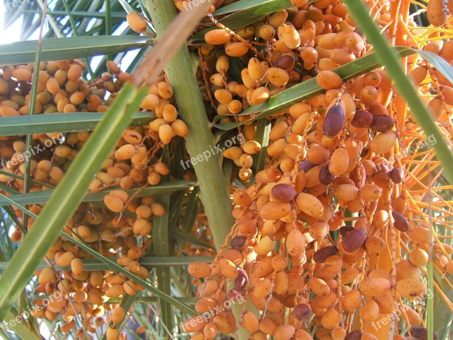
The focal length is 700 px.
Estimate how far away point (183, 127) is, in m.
0.659
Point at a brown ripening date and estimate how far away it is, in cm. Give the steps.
Pixel: (333, 121)
Edges: (329, 137), (338, 105)
Size in the image = √((338 - 329)² + (137 - 105)²) = 33 px
Real size ≈ 2.5 cm
Depth = focal length · real size / size in the image = 700 · 2.5 / 33 = 53.0 cm
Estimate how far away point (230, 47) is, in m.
0.640
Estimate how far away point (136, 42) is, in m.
0.680
